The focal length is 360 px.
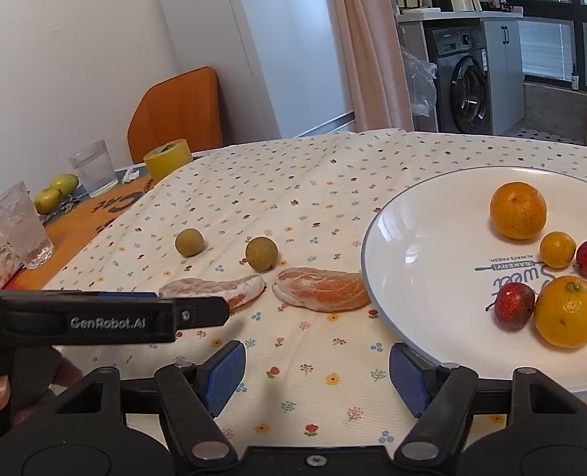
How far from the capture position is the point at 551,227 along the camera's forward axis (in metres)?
0.213

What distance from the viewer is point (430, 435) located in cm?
5.6

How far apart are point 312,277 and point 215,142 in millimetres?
930

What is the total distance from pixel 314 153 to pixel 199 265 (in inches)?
9.74

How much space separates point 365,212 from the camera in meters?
0.310

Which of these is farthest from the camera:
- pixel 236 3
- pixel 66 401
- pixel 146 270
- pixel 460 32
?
pixel 460 32

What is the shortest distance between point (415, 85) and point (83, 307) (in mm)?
1462

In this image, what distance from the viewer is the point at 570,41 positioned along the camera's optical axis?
1.616 m

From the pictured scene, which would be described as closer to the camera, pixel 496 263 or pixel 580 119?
pixel 496 263

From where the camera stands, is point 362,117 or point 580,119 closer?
point 362,117

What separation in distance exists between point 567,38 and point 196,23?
2.381m

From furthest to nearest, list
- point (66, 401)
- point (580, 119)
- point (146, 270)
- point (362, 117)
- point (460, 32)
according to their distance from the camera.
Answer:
point (580, 119) > point (460, 32) > point (362, 117) > point (146, 270) > point (66, 401)

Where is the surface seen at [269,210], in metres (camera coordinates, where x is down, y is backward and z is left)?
(-0.027, -0.346, 0.024)

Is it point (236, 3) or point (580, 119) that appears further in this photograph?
point (580, 119)

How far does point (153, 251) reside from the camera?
1.188ft

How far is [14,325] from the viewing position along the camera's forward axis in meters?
0.110

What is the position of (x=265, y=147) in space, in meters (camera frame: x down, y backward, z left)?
(-0.144, -0.554, 0.045)

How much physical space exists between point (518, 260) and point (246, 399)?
0.646ft

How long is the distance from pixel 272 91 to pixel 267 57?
104 mm

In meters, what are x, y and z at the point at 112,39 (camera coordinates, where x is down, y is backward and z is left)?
(-0.763, -1.071, 0.694)

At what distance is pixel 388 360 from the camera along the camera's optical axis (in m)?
0.181

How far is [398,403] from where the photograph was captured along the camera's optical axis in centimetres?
15.7

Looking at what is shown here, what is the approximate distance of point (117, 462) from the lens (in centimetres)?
4.7
